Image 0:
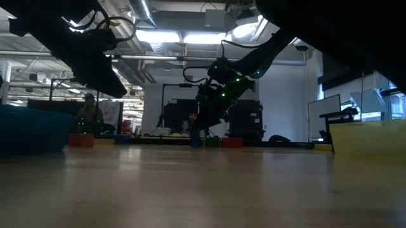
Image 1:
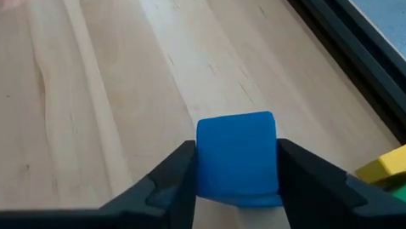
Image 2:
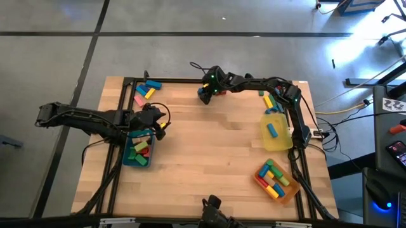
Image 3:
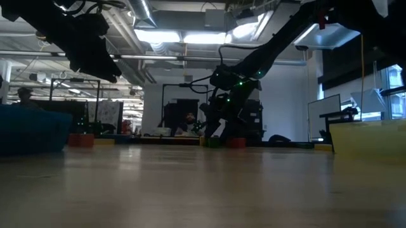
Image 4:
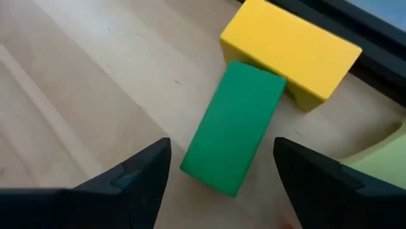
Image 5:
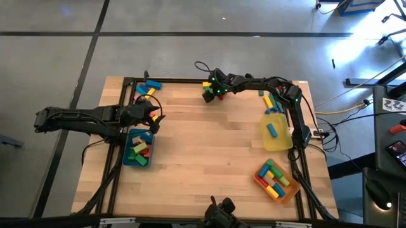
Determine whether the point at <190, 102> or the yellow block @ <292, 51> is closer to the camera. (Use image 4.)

the yellow block @ <292, 51>

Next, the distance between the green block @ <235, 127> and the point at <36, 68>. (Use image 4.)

about 18 cm

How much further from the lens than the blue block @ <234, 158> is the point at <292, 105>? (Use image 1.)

about 7 cm

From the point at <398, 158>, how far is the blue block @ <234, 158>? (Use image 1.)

about 8 cm

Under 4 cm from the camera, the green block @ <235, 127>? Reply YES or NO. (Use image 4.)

NO

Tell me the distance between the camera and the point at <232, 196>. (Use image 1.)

about 10 cm

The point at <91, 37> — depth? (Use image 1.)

about 21 cm

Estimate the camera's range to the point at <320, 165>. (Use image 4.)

about 7 cm

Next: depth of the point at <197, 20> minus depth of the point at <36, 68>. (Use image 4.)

about -3 cm

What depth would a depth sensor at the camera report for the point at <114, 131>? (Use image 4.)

about 14 cm

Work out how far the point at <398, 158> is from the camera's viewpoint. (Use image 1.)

about 12 cm

